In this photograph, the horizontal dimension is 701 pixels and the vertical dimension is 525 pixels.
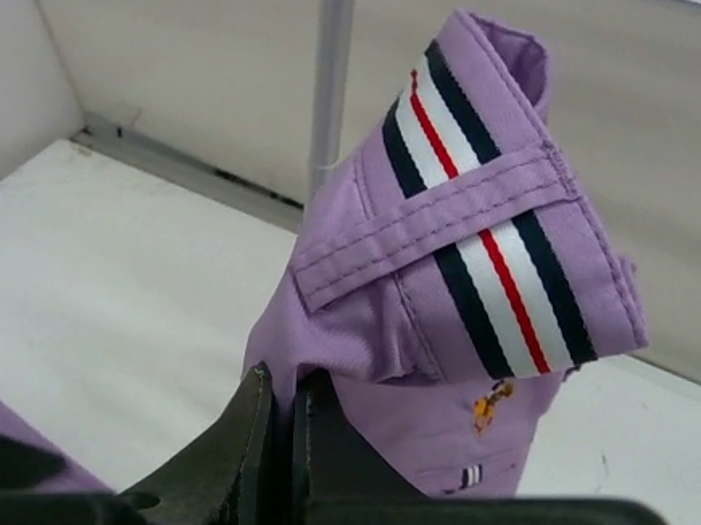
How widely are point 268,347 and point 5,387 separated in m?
0.63

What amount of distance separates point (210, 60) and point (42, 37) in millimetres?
272

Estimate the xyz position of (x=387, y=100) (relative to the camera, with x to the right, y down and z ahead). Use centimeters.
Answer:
(3.8, -16.9, 67.9)

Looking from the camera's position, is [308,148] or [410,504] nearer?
[410,504]

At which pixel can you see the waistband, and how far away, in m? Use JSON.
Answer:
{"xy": [497, 232], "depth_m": 0.116}

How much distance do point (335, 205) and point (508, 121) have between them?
0.117ft

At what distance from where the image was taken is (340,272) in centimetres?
12.0

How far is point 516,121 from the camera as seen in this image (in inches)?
4.66

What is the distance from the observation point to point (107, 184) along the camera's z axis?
869 mm

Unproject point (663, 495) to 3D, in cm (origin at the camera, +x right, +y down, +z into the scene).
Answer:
(29.1, 21.7, 59.6)

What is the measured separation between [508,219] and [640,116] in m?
0.51

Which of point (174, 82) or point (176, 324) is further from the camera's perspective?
point (174, 82)

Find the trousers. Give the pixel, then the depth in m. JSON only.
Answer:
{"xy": [440, 337], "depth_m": 0.120}

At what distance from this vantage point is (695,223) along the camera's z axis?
0.59 meters

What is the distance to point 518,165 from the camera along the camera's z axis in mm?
116

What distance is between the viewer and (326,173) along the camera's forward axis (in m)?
0.45

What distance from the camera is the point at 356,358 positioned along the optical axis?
12.2 cm

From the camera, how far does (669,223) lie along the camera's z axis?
0.60 metres

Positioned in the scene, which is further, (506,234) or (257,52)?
(257,52)
